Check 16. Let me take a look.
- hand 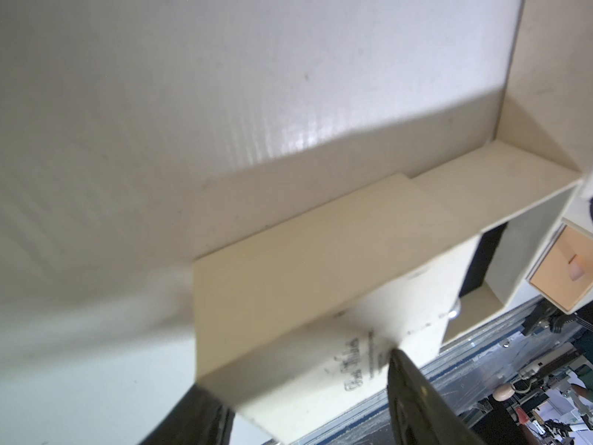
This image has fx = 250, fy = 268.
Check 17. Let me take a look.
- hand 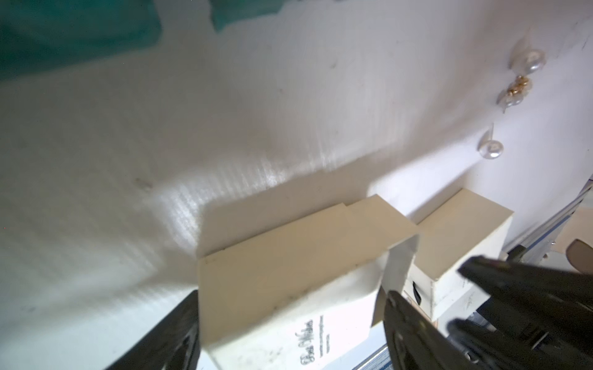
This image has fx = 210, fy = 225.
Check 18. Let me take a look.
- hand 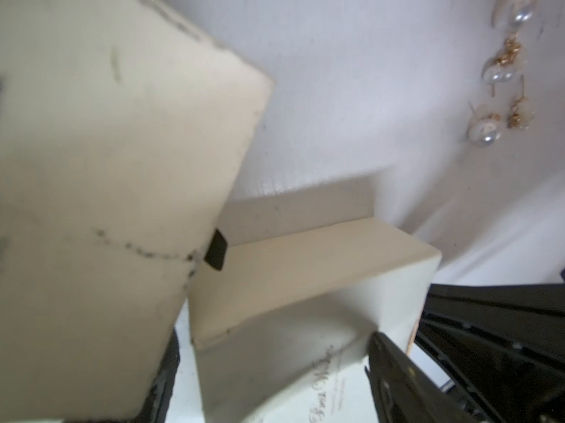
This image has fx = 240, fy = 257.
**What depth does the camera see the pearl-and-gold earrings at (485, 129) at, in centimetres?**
11.8

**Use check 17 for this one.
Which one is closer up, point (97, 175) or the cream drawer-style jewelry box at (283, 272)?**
point (97, 175)

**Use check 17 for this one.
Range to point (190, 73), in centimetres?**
6.5

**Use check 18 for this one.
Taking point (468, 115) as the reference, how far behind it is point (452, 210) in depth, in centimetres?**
2.3

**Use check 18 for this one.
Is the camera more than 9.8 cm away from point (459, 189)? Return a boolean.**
true

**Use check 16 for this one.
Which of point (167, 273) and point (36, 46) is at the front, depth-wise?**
point (36, 46)

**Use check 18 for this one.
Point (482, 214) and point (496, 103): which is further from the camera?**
point (482, 214)

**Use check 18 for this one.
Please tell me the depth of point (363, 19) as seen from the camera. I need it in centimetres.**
7.8

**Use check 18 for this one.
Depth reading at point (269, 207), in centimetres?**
8.8

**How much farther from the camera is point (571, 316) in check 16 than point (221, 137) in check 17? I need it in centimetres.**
22.7

